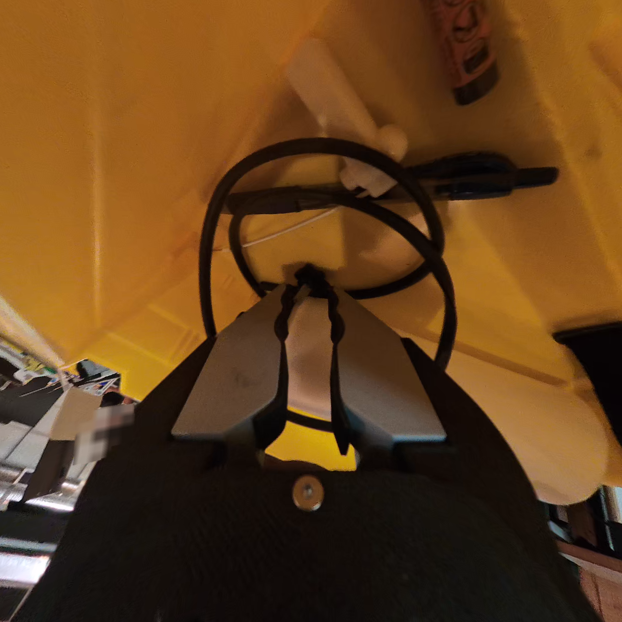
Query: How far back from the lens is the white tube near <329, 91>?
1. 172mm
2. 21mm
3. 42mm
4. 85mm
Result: 4
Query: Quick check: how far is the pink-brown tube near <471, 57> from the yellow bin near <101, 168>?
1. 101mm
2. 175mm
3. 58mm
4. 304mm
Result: 1
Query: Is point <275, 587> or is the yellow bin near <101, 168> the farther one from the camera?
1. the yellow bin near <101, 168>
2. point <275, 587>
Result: 1
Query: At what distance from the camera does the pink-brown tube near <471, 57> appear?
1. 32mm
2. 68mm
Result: 2
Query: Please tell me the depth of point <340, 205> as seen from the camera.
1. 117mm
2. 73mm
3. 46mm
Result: 1
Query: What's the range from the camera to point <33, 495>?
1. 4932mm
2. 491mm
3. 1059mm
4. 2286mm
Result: 3
